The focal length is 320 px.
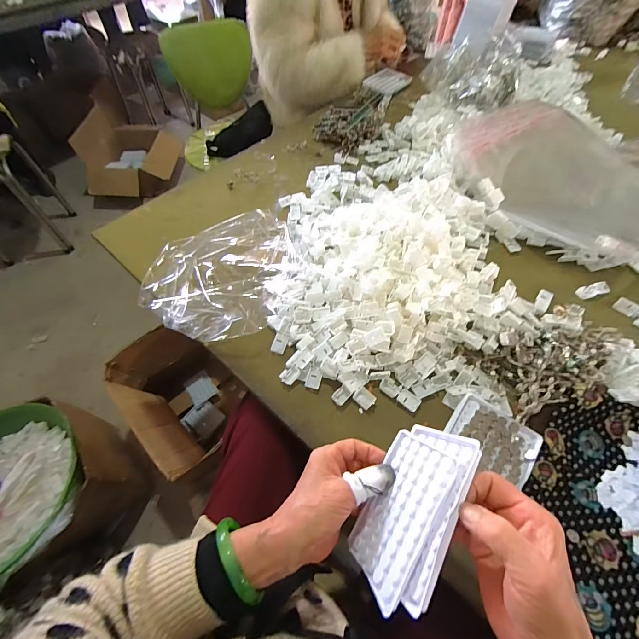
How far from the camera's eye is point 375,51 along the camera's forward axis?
2.921ft

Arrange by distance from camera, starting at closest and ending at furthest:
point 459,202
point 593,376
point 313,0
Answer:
1. point 593,376
2. point 459,202
3. point 313,0

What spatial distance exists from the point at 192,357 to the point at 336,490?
0.943 meters

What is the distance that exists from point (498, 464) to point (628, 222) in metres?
0.592

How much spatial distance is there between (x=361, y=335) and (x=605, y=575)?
349 millimetres

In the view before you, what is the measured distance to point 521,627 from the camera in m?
0.212

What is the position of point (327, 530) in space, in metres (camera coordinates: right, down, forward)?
(0.006, 0.185, 0.282)

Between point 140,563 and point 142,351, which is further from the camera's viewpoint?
point 142,351

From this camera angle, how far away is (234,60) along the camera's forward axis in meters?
1.327

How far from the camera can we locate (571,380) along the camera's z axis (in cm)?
43.2

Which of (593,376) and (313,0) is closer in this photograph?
(593,376)

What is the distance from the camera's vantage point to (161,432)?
0.805 m

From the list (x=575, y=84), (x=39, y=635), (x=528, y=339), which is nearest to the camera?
(x=39, y=635)

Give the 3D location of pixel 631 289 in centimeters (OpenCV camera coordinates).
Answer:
(52.4, -5.1, 55.6)

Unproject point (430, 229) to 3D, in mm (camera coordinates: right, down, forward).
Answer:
(171, -140, 499)

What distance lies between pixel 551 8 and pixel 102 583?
6.142 ft

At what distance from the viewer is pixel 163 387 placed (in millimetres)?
1061

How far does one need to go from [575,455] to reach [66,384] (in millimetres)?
1622

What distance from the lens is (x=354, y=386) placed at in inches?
16.99

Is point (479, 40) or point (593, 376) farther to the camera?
point (479, 40)

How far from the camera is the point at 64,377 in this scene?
1.305 meters

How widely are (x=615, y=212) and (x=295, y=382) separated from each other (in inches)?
28.62

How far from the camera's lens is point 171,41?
3.734ft
